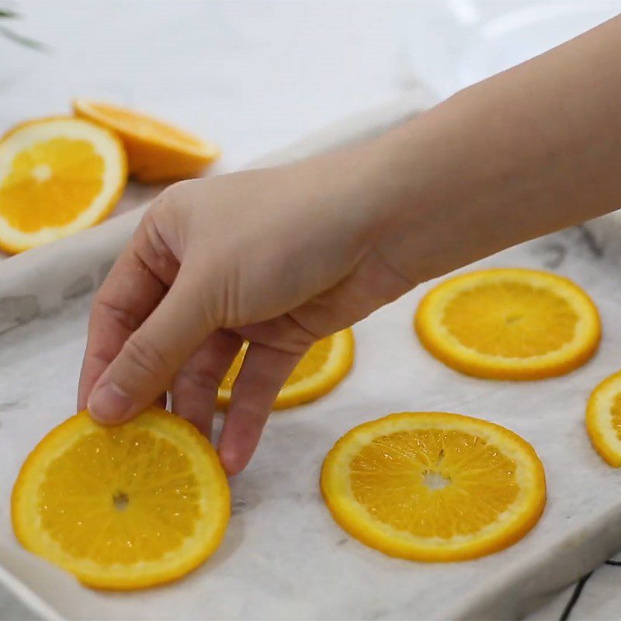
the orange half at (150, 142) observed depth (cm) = 71.6
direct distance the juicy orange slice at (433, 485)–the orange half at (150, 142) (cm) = 24.4
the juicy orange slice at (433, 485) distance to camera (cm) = 54.3
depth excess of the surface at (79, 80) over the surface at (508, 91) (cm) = 33.7
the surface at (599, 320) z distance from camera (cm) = 62.5
